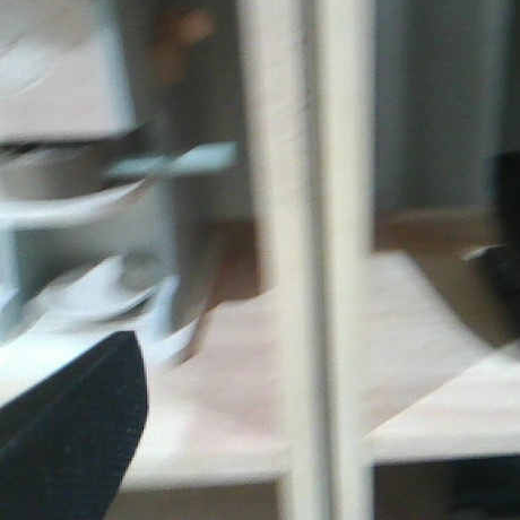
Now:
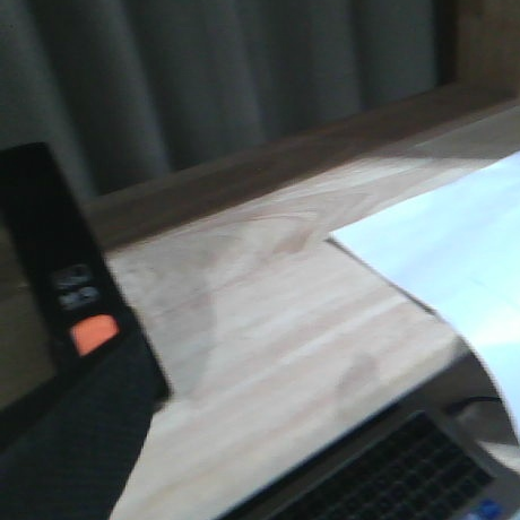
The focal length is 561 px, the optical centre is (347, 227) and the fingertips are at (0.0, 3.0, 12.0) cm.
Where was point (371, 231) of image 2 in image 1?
out of view
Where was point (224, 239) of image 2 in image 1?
out of view
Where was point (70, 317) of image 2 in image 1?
out of view
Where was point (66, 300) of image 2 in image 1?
out of view
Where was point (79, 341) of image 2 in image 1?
out of view
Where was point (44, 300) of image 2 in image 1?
out of view
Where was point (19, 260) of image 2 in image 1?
[504, 229]
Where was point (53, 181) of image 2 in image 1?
out of view
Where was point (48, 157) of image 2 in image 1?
out of view
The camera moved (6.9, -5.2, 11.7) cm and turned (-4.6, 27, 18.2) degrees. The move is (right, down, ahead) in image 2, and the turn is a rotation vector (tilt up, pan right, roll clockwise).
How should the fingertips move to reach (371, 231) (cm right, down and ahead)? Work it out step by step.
In image 1: out of view, so can't triangulate
Depth ≈ 35.8 cm
Right of the camera = (x - centre x) * depth / focal length = (371 - 347) * 35.8 / 561 = 1.5 cm
Down from the camera = (y - centre y) * depth / focal length = (231 - 227) * 35.8 / 561 = 0.3 cm
Offset = (right, down, depth) - fingertips = (1.5, 0.3, 35.8) - (0.0, 3.0, 12.0) = (1.5, -2.7, 23.8) cm
Is that point where the fingertips would close? no
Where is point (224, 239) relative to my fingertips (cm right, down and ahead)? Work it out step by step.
In image 1: out of view, so can't triangulate
Depth ≈ 36.9 cm
Right of the camera = (x - centre x) * depth / focal length = (224 - 347) * 36.9 / 561 = -8.1 cm
Down from the camera = (y - centre y) * depth / focal length = (239 - 227) * 36.9 / 561 = 0.8 cm
Offset = (right, down, depth) - fingertips = (-8.1, 0.8, 36.9) - (0.0, 3.0, 12.0) = (-8.1, -2.2, 24.9) cm
Is that point where the fingertips would close? no
